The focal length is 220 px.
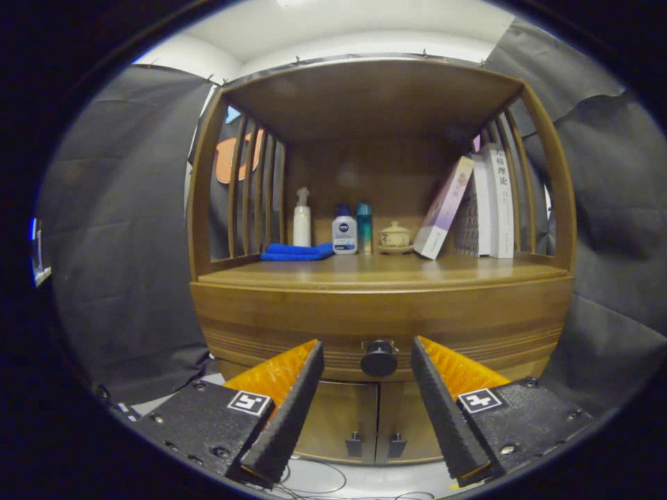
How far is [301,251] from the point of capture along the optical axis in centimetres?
46.3

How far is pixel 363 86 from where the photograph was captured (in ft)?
0.983

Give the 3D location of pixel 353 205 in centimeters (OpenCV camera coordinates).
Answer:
(5.2, -13.3, 57.6)

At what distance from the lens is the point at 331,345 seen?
0.795ft

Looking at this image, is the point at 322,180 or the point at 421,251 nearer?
the point at 421,251

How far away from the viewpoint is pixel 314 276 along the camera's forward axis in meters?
0.293

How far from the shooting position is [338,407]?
0.805ft

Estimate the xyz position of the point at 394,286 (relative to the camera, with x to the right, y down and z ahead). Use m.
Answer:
(0.065, 0.045, 0.231)

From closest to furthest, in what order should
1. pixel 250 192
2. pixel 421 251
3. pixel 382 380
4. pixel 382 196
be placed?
pixel 382 380 < pixel 421 251 < pixel 250 192 < pixel 382 196

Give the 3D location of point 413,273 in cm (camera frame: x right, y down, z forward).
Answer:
(10.6, 3.6, 28.2)

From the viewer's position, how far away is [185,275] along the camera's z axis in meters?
0.979

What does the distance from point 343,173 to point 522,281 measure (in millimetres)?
516

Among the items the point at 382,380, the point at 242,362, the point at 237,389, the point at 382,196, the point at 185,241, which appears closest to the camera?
the point at 237,389

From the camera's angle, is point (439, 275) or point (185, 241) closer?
point (439, 275)

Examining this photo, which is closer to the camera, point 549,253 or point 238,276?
point 238,276

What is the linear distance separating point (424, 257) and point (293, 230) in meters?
0.327

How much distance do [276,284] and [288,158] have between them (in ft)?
1.607

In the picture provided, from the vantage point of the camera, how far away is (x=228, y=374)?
28.4 cm

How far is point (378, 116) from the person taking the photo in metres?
0.419

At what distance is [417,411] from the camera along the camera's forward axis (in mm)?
221

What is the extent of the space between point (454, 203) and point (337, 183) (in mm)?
324

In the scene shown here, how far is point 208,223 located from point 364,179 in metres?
0.410

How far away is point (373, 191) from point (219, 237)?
32.18 inches
